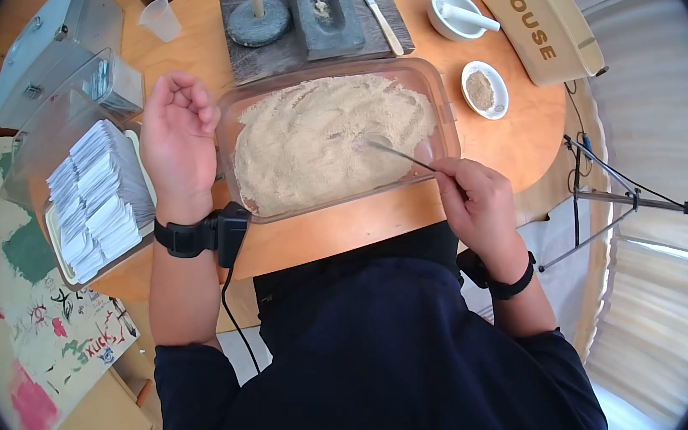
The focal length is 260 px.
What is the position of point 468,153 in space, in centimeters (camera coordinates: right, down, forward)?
(18.5, -9.1, 34.8)

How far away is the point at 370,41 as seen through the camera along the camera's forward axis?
0.871ft

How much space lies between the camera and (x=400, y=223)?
345mm

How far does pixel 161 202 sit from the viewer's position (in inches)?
7.56

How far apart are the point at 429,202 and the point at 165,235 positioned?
0.33 m

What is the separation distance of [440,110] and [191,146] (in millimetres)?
307

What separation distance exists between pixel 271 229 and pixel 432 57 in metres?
0.34

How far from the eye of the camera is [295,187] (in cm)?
30.0

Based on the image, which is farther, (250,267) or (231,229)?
(250,267)

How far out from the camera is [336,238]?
1.079 feet

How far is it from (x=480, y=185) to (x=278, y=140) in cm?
22.8

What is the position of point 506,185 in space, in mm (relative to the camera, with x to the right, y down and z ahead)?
(169, -30, 231)

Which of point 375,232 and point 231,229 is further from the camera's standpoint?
point 375,232

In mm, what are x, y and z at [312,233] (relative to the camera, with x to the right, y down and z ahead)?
(-39, 23, 320)

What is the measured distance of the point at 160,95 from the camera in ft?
0.50

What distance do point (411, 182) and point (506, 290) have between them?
0.623 ft

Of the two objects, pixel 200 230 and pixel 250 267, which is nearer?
pixel 200 230

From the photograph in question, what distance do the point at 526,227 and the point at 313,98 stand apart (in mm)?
1416

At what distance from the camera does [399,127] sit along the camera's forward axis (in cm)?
31.6

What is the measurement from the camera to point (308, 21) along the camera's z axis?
20.4 cm

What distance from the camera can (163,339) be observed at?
238mm
